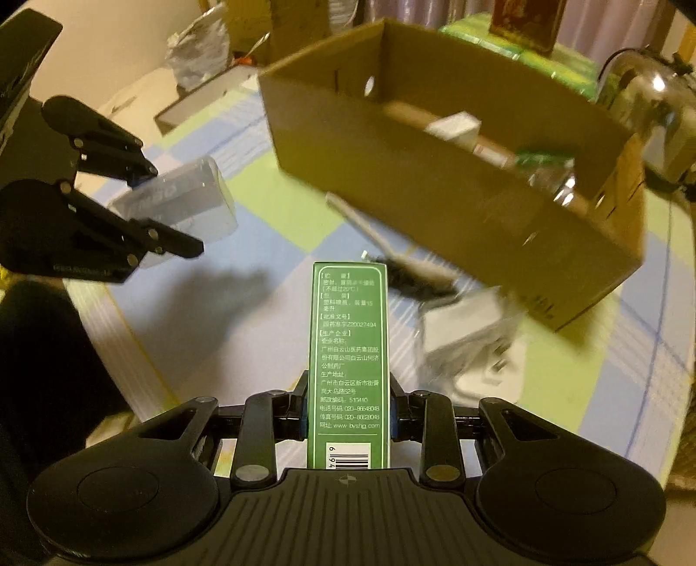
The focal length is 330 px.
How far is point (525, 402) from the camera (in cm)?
22.5
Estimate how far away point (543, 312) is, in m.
0.242
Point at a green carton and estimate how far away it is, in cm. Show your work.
Pixel: (349, 361)
Edges: (309, 365), (388, 365)
Apparent size = 388 - 309 = 79 px
Physical size ≈ 2.6 cm
Depth = focal length * physical size / apparent size = 330 * 2.6 / 79 = 10.9 cm
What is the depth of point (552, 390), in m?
0.227
